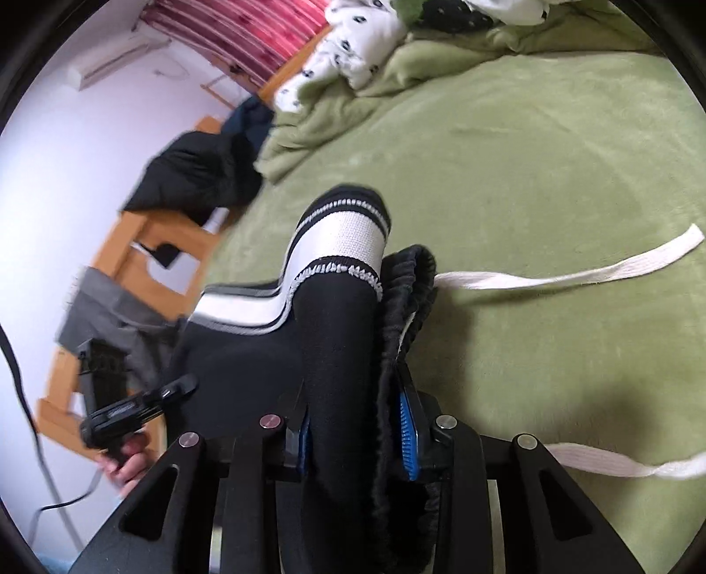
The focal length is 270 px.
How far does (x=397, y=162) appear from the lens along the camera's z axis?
320 mm

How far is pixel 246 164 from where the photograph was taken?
0.820 metres

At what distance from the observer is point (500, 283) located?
0.151 meters

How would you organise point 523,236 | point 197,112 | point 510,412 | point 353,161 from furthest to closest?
1. point 197,112
2. point 353,161
3. point 523,236
4. point 510,412

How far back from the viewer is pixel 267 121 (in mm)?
790

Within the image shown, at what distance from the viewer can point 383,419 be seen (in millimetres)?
86

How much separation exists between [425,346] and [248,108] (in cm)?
101.8

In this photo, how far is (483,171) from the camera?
0.695ft

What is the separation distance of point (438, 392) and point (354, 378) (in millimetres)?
92

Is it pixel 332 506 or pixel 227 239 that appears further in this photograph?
pixel 227 239

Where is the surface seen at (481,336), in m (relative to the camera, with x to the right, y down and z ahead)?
(0.076, 0.022, 0.154)

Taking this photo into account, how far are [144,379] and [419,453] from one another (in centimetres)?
75.4

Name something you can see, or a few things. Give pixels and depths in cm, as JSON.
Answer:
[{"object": "white drawstring", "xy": [552, 278], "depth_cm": 13.2}, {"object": "pants", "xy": [336, 345], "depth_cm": 8.8}, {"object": "wooden chair", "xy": [146, 247], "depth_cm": 65.5}]

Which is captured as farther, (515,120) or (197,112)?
(197,112)

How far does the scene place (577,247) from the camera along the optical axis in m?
0.129

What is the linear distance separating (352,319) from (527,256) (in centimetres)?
13.5

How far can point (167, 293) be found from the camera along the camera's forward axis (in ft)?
2.246

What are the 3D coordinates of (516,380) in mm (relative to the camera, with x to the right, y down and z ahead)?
(87, 44, 127)
